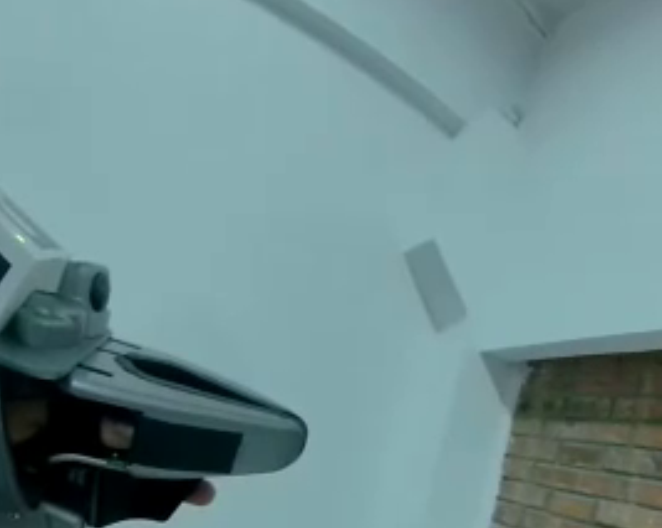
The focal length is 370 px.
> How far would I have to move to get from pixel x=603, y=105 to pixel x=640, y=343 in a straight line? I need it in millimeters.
767 mm
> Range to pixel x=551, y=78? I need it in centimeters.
130.5 cm
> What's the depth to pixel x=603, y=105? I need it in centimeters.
92.8 cm
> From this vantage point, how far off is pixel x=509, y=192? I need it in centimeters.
108.6 cm
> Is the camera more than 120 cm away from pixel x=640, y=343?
No
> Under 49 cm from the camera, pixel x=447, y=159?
No
